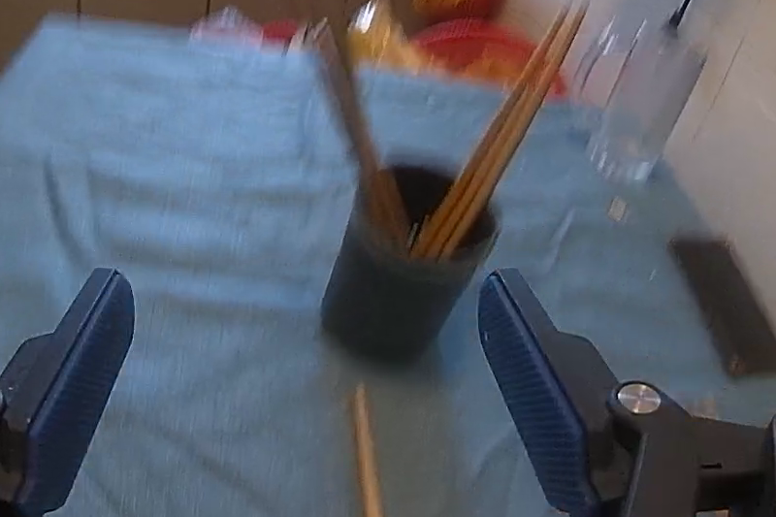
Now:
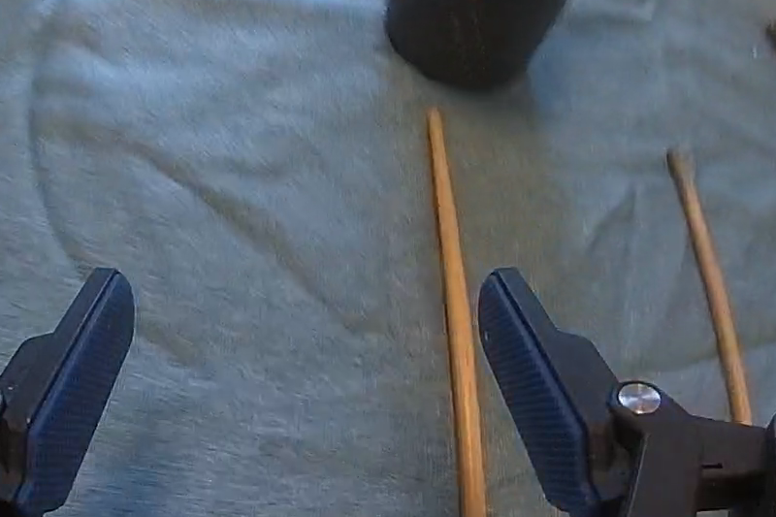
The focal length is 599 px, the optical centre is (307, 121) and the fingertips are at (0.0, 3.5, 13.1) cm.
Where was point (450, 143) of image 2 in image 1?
[371, 408]
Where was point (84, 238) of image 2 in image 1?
[113, 486]
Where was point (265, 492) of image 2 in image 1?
out of view
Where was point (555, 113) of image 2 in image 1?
[456, 373]
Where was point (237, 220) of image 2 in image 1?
[218, 472]
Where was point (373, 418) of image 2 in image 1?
out of view
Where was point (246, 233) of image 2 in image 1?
[226, 481]
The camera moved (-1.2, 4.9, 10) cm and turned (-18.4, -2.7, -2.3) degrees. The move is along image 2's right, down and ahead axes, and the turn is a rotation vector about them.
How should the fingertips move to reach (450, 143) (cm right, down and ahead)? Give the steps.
Same point in image 1: (371, 408)
Lens distortion: large, but it has little effect on this depth
Without the rotation = (371, 408) rotated by (18.4, 2.7, 2.3) degrees = (386, 200)
Disparity in x = 386 - 450 = -64 px
Pixels from centre = 386 - 307 = 79 px
Depth = (focal length * move right - pixels from centre * move ahead) / disparity = (599 * (-1.2) - 79 * 10) / (-64) = (-718.8 - 790) / (-64) = -1508.8 / (-64) = 23.6 cm
Right of the camera = (x - centre x) * depth / focal length = (450 - 307) * 23.6 / 599 = 5.6 cm
Down from the camera = (y - centre y) * depth / focal length = (143 - 121) * 23.6 / 599 = 0.9 cm
Offset = (right, down, depth) - fingertips = (5.6, 0.9, 23.6) - (0.0, 3.5, 13.1) = (5.6, -2.6, 10.5) cm
Between the fingers? no
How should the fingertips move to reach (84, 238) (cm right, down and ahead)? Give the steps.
Same point in image 1: (113, 486)
Lens distortion: too large to triangulate
Depth by eye: about 18.8 cm
Right of the camera: about -7.5 cm
Down from the camera: about 3.9 cm
Offset = (right, down, depth) - fingertips = (-7.5, 3.9, 18.8) - (0.0, 3.5, 13.1) = (-7.5, 0.4, 5.7) cm
Between the fingers? no
